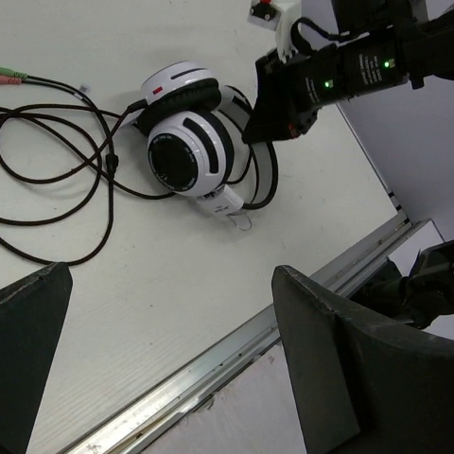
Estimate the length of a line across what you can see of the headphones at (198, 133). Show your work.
True size ≈ 17.2 cm
Edges: (164, 69), (240, 209)
Size in the image = √((240 − 164)² + (209 − 69)²) = 159 px
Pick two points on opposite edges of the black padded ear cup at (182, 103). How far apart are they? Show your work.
True size ≈ 9.6 cm
Edges: (136, 123), (219, 89)
Size in the image = √((219 − 136)² + (123 − 89)²) = 90 px
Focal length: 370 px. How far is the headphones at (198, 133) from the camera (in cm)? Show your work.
Distance from the camera = focal length × true size ÷ size in the image = 370 × 17.2 ÷ 159 = 40.0 cm
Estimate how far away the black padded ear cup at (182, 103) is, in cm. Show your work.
Distance from the camera = focal length × true size ÷ size in the image = 370 × 9.6 ÷ 90 = 39.5 cm
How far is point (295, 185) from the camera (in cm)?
56.3
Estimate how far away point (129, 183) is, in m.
0.421
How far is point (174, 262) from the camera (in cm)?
41.6
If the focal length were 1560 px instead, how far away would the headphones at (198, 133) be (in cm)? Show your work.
Distance from the camera = focal length × true size ÷ size in the image = 1560 × 17.2 ÷ 159 = 168.8 cm
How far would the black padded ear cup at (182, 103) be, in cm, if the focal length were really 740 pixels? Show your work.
Distance from the camera = focal length × true size ÷ size in the image = 740 × 9.6 ÷ 90 = 78.9 cm
